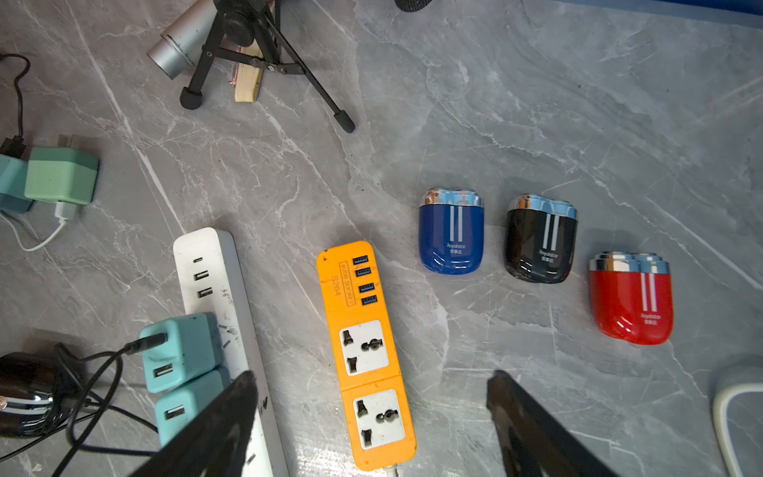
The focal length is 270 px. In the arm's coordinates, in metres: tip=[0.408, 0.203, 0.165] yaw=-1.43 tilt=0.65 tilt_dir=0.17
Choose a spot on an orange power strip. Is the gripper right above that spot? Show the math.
Orange power strip: at (362, 350)
Spot straight below the gripper: (377, 331)
Error right in the image ≈ -0.012 m
Error up in the image ≈ -0.013 m
Image right, in the arm's axes = (cos(yaw), sin(yaw)) = (cos(-1.43), sin(-1.43)) = (0.140, -0.990)
Image up, in the arm's axes = (-sin(yaw), cos(yaw)) = (0.990, 0.140)
Move = error right × image right + error up × image up = -0.012 × (0.140, -0.990) + (-0.013) × (0.990, 0.140) = (-0.015, 0.010) m
Target = tip + move = (0.408, 0.203) + (-0.015, 0.010) = (0.393, 0.213) m
Length of the move = √((-0.015)² + 0.010²) = 0.018 m
Lined up (within 0.02 m)? 0.018 < 0.02, so yes
